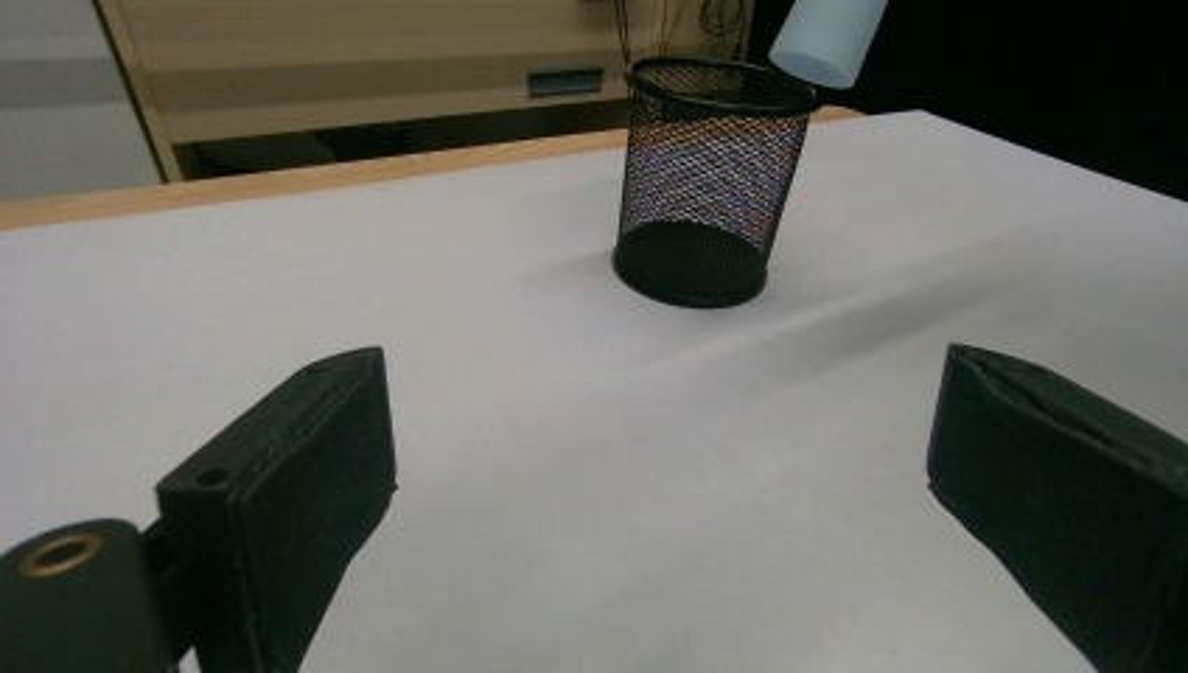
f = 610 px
the pen cup at pixel (718, 110) depth: 0.25 m
the pen cup at pixel (718, 110) physical width: 0.08 m
length of the pen cup at pixel (718, 110): 0.12 m
